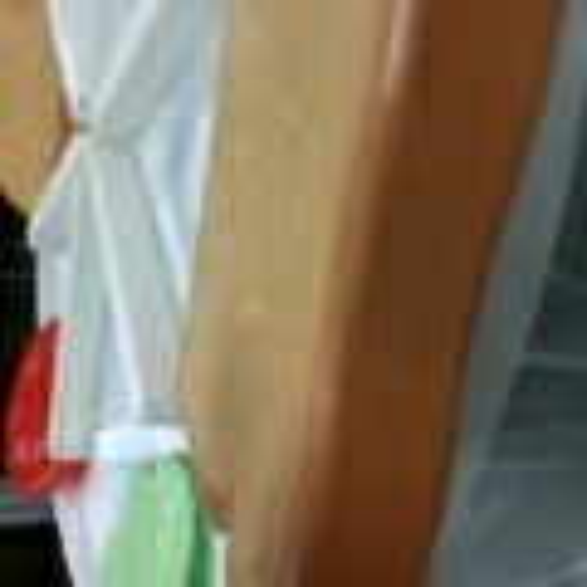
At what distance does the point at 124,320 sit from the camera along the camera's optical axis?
148 millimetres

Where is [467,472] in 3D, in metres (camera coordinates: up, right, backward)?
(-0.020, 0.019, -0.094)

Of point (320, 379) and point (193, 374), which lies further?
point (193, 374)

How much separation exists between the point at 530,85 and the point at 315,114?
21mm

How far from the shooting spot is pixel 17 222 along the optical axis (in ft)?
2.105

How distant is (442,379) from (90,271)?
157 millimetres

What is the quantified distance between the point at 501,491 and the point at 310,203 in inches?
3.08

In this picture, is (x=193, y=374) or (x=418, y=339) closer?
(x=418, y=339)

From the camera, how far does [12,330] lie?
0.667 m

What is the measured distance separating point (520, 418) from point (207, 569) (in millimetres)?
70

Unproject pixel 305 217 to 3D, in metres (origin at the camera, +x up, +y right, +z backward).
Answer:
(0.009, -0.001, -0.069)

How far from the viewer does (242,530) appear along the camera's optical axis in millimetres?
77

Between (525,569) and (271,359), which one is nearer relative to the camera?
(271,359)

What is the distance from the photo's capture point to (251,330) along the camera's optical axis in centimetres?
8.4

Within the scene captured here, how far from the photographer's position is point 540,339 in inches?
4.77

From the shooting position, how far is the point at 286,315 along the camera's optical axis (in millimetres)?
72

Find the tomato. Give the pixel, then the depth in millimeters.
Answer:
(31,403), 272 millimeters

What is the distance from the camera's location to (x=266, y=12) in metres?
0.094
